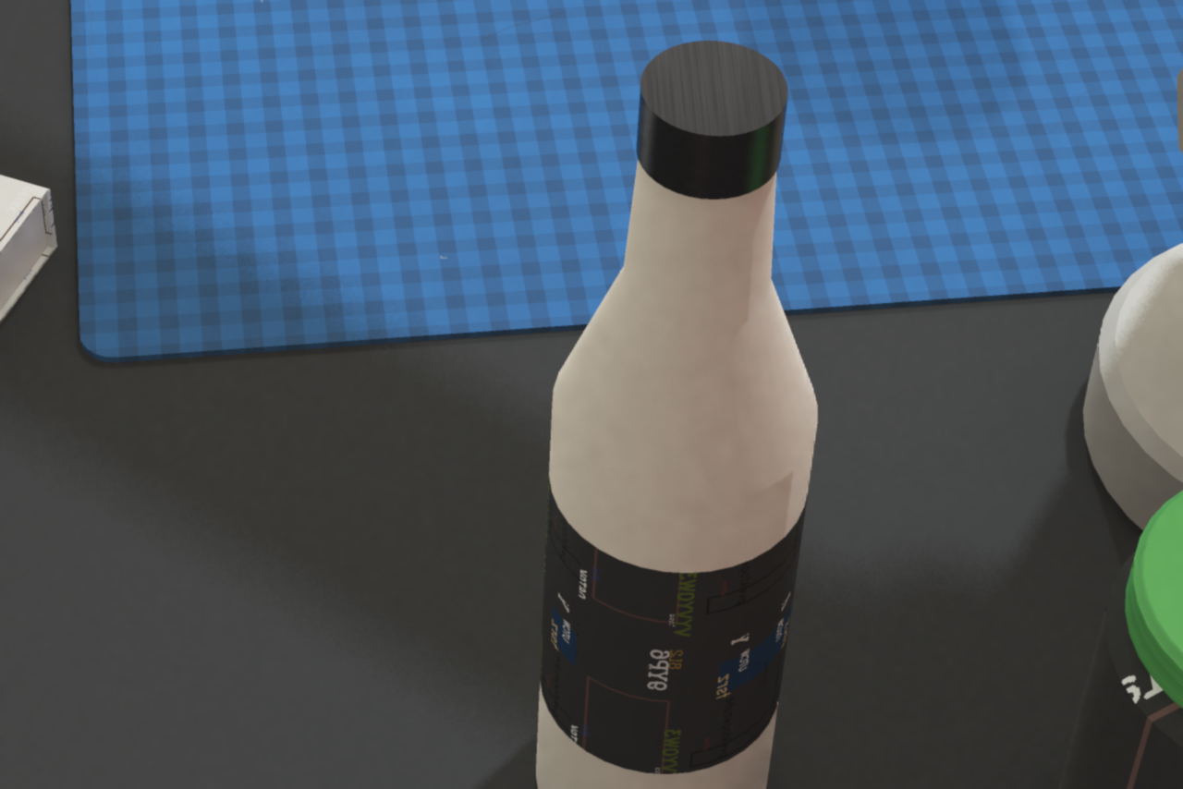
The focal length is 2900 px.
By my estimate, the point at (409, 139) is 36.2 inches from the camera.
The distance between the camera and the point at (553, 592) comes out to 26.9 inches.
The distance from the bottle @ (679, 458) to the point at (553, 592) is 2.8 inches.
